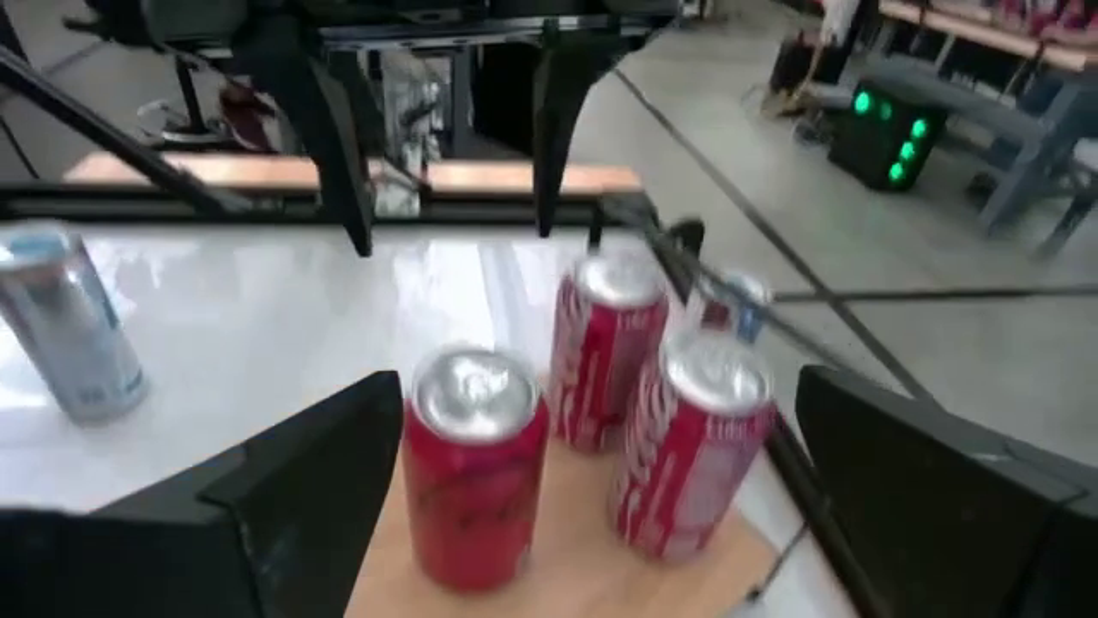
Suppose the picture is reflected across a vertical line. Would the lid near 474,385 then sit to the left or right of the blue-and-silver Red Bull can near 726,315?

right

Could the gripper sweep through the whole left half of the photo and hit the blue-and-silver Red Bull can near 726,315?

no

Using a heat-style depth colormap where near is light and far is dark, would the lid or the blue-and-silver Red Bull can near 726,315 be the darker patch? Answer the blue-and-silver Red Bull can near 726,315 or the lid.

the blue-and-silver Red Bull can

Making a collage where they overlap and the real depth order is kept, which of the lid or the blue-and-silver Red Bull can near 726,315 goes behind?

the blue-and-silver Red Bull can

